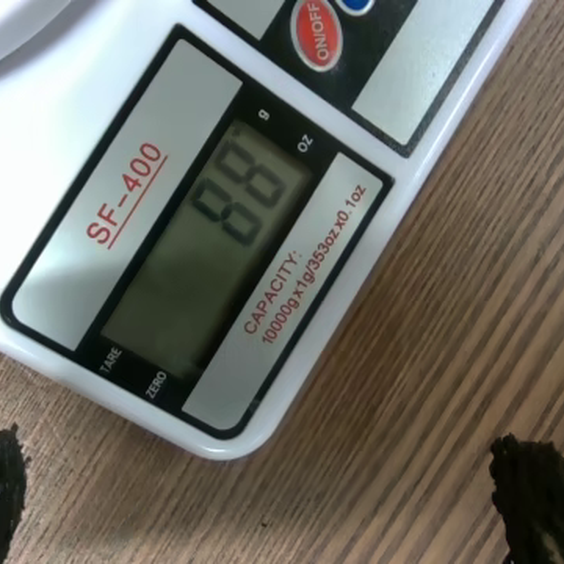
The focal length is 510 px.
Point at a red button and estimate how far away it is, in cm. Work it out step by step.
Position in the image: (318, 38)
Edges: (293, 36), (342, 36)
Span in pixels = 342 - 293 = 49 px
Actual span ~ 1.0 cm
Depth = focal length * actual span / span in pixels = 510 * 1.0 / 49 = 10.4 cm
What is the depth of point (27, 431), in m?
0.12
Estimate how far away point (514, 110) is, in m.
0.13
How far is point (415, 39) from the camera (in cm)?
11.0
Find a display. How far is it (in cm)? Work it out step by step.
Position in the image: (234, 213)
Edges: (146, 360), (275, 145)
Span in pixels = sqrt((275 - 146)**2 + (360 - 145)**2) = 251 px
Actual span ~ 5.1 cm
Depth = focal length * actual span / span in pixels = 510 * 5.1 / 251 = 10.4 cm
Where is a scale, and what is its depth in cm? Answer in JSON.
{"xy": [130, 204], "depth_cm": 10.1}
